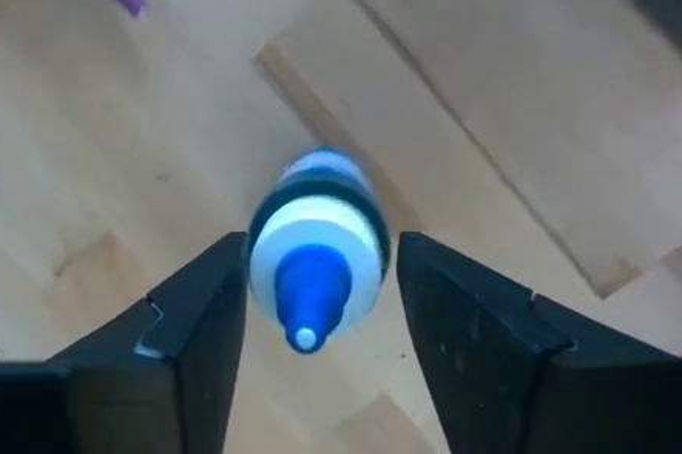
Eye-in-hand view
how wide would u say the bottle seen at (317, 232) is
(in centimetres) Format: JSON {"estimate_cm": 3}
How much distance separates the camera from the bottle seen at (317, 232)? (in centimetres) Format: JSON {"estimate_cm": 10}
